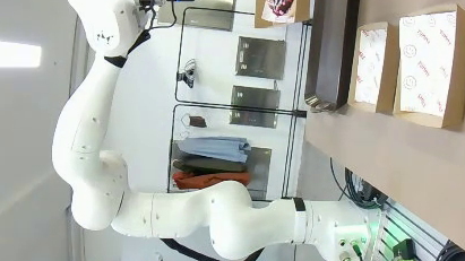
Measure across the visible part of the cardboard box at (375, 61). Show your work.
True span: about 14.8 cm
Edges: (369, 111), (381, 23)
Span in the image = sqrt((381 - 369)^2 + (111 - 23)^2) = 89 px
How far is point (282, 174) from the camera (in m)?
4.44
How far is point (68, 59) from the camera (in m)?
3.54
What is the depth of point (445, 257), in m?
0.64
